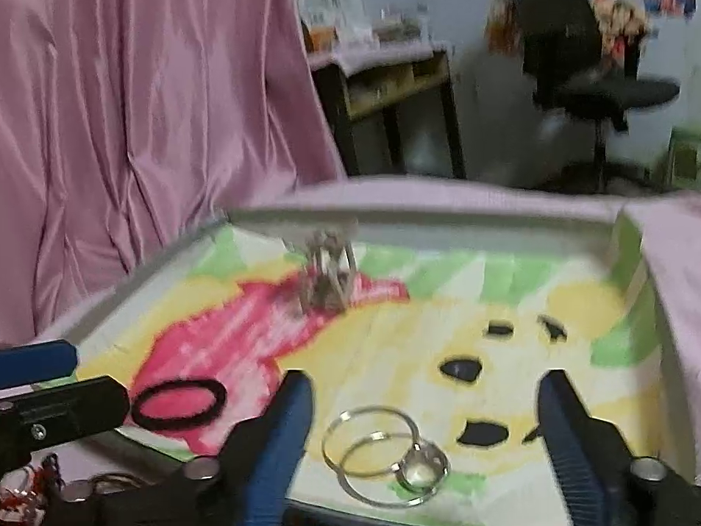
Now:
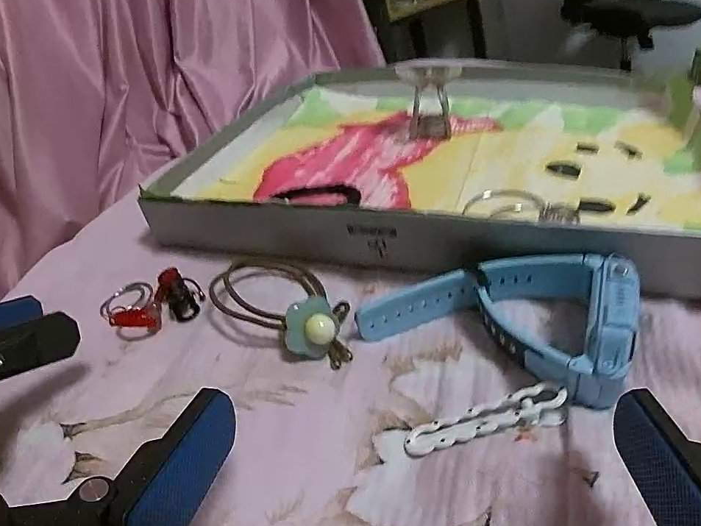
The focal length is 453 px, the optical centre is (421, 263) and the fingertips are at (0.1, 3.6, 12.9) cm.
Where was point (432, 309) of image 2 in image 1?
out of view
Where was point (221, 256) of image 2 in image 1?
[99, 453]
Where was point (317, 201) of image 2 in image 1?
[185, 399]
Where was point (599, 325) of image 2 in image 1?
out of view
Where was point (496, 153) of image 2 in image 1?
[389, 340]
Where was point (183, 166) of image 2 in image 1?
[90, 318]
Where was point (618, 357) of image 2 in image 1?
out of view
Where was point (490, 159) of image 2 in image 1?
[380, 350]
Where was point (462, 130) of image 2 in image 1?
[364, 299]
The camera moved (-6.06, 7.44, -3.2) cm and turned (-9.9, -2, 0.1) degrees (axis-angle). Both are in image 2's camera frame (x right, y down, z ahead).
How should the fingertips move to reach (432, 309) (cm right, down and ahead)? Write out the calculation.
In image 1: out of view, so can't triangulate
Depth ≈ 18.7 cm
Right of the camera = (x − centre x) × depth / focal length = (432 − 421) × 18.7 / 453 = 0.5 cm
Down from the camera = (y − centre y) × depth / focal length = (309 − 263) × 18.7 / 453 = 1.9 cm
Offset = (right, down, depth) − fingertips = (0.5, 1.9, 18.7) − (0.1, 3.6, 12.9) = (0.4, -1.7, 5.8) cm
Between the fingers? no
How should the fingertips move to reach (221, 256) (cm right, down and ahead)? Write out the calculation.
In image 1: (99, 453)
Lens distortion: too large to triangulate
Depth ≈ 23.9 cm
Right of the camera ≈ -11.4 cm
Down from the camera ≈ -0.4 cm
Offset = (right, down, depth) − fingertips = (-11.4, -0.4, 23.9) − (0.1, 3.6, 12.9) = (-11.5, -4.0, 11.0) cm
Between the fingers? no
